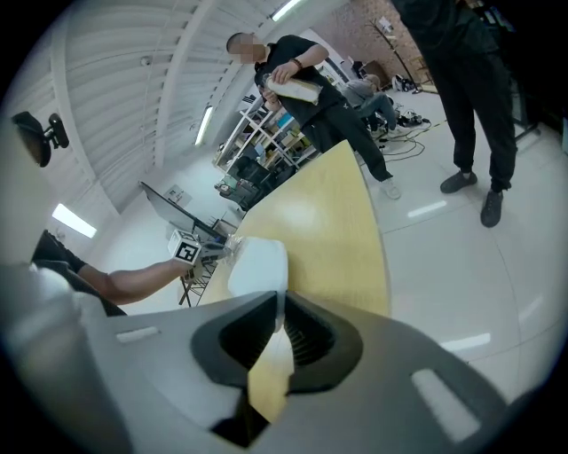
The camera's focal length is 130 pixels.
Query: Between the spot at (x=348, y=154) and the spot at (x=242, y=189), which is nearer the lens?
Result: the spot at (x=348, y=154)
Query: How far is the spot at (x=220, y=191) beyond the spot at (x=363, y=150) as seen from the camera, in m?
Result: 1.54 meters
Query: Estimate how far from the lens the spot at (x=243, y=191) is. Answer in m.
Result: 2.45 meters
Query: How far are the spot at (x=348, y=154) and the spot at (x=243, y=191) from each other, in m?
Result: 2.39 meters
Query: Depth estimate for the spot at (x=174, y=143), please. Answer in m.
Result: 2.48 meters
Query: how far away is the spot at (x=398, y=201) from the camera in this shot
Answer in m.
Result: 0.84 meters
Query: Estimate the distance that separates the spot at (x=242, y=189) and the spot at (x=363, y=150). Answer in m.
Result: 2.16 meters
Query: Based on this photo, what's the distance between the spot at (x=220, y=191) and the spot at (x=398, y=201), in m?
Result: 2.55 meters
